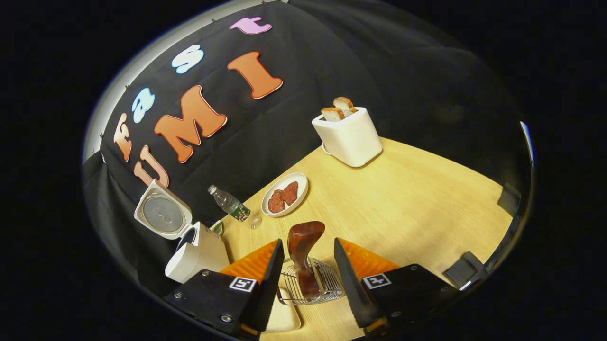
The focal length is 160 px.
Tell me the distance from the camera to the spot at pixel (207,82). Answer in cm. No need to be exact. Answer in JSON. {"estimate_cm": 46}
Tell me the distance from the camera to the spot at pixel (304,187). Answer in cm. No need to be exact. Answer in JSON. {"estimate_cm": 44}
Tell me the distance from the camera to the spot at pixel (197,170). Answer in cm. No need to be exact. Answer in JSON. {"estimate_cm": 63}
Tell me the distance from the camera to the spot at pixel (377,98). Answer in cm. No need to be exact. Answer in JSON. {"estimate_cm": 69}
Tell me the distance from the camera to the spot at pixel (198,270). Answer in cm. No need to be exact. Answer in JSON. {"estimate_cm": 22}
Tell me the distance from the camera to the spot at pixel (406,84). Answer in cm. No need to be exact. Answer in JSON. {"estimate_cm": 48}
